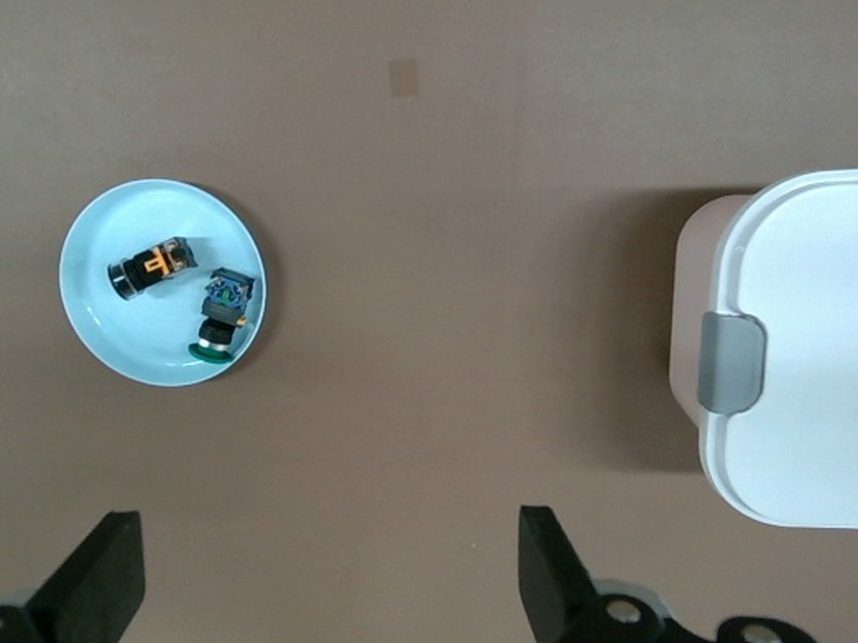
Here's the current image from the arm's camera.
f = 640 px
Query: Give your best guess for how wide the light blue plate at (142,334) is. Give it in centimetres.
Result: 18.4 centimetres.
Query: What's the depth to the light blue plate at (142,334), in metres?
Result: 0.584 metres.
